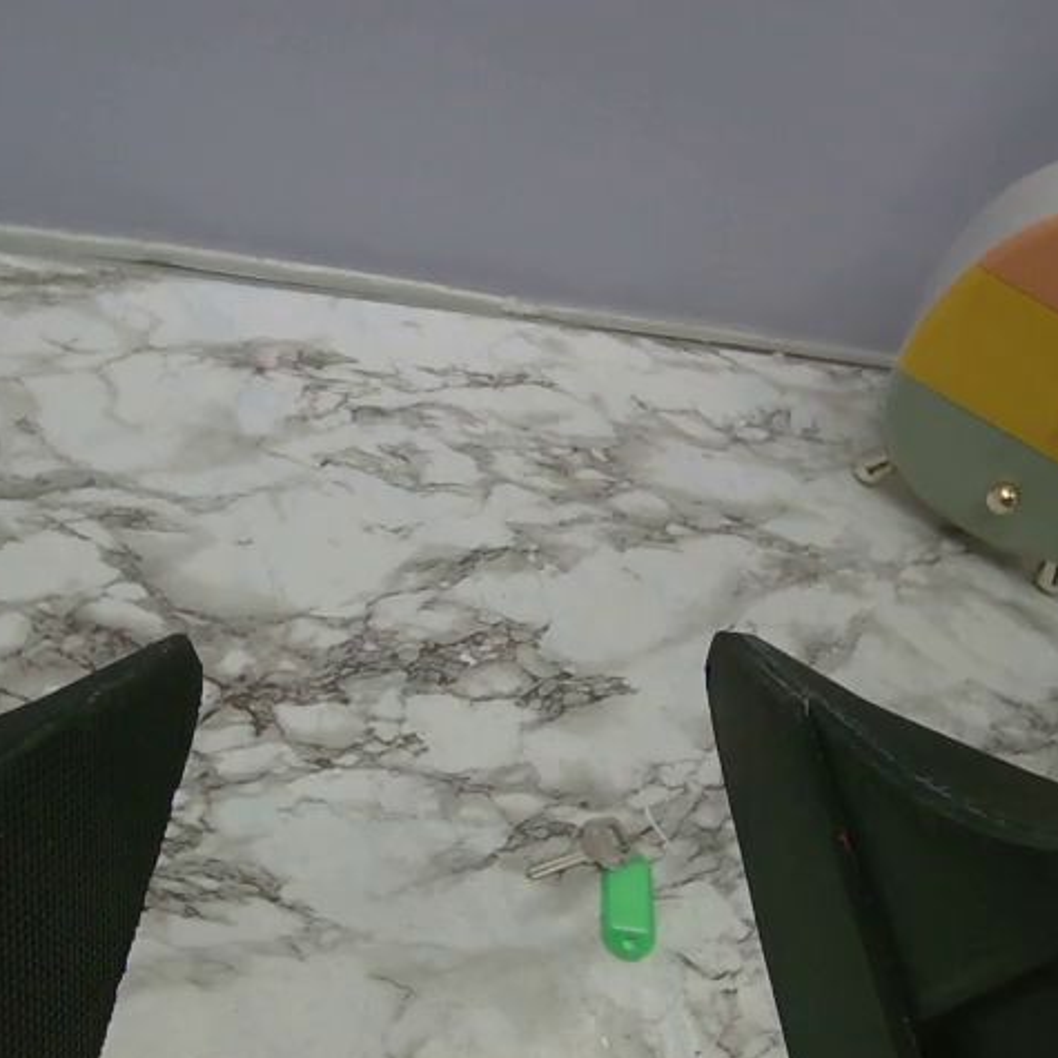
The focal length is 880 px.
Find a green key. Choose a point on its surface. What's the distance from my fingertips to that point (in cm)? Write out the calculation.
Where the fingertips would meet: pixel (453, 655), depth ≈ 14.9 cm
Green key: pixel (629, 896), depth ≈ 37.4 cm
Ahead = object depth − fingertip depth = 37.4 − 14.9 = 22.5 cm
Right of the fingertips ≈ 6.4 cm
Down from the fingertips ≈ 13.2 cm
Distance = √(ahead² + right² + down²) = √(22.5² + 6.4² + 13.2²) = 26.9 cm
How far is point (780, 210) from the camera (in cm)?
69.8
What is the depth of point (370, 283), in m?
0.63
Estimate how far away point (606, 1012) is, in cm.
34.2
